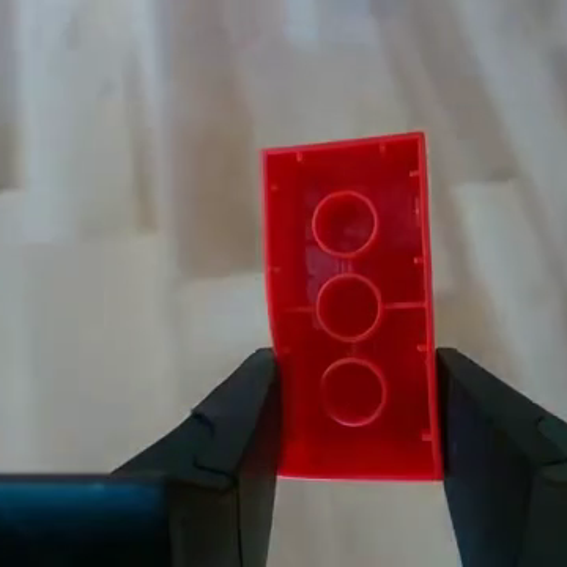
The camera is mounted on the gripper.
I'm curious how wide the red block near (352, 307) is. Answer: 1.2 in
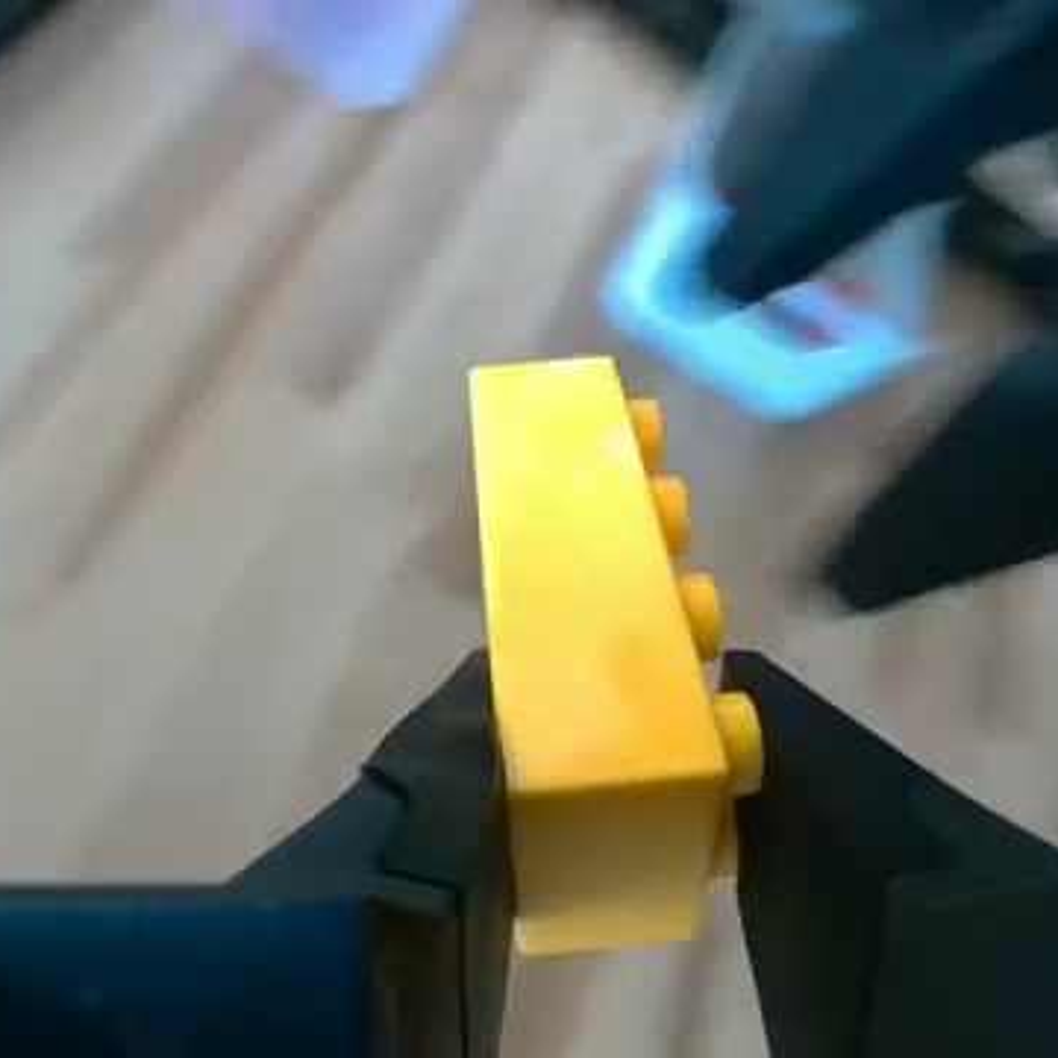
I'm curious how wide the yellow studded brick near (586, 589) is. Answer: 1.0 in
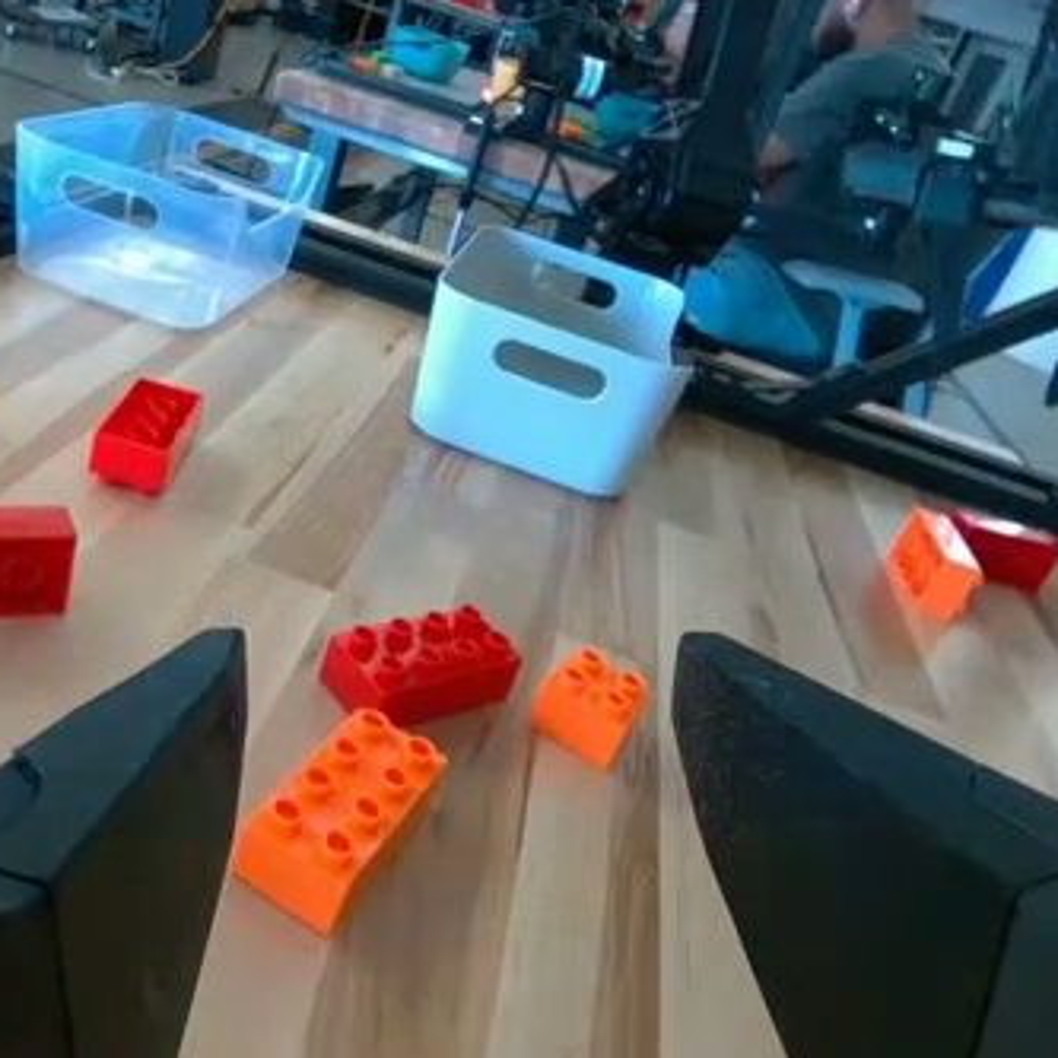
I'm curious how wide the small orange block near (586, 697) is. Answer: 1.3 in
